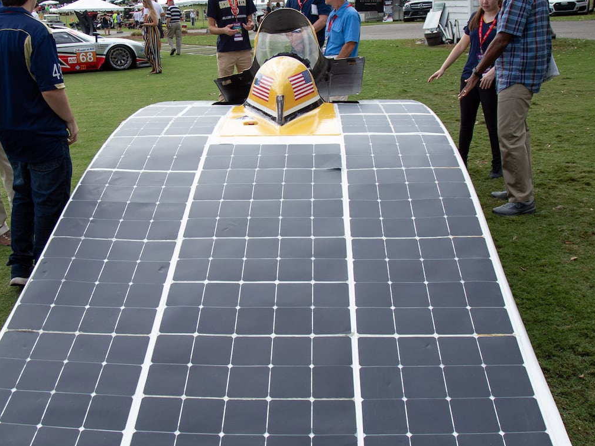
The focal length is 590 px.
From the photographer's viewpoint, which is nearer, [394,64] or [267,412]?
[267,412]

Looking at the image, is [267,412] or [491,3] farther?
[491,3]

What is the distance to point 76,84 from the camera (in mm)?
15755

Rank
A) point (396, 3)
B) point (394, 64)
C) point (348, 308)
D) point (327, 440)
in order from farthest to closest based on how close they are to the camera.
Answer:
point (396, 3)
point (394, 64)
point (348, 308)
point (327, 440)

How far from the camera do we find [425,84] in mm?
12282

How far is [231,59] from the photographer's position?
8.08m

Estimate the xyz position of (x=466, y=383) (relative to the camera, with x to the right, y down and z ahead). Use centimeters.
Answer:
(76, 72, 268)

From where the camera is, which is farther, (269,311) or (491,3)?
(491,3)

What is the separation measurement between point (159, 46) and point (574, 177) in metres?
13.6

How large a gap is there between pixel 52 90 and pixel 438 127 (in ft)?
8.70

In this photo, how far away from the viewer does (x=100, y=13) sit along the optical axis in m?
47.5

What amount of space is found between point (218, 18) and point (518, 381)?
6566 mm

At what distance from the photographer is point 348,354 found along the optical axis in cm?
281

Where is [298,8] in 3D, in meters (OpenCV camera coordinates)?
(0.01, -2.73, 7.41)

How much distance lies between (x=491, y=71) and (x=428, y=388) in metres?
3.69

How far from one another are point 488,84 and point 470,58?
0.94 m

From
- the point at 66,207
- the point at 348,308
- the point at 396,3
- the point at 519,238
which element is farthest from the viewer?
the point at 396,3

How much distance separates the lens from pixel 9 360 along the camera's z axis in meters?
2.90

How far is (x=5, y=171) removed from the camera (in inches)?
207

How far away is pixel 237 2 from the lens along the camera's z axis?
787 cm

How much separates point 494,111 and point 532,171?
1.13m

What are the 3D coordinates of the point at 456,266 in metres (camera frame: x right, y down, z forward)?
(0.86, 0.23, 3.19)

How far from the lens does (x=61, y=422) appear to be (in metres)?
2.61
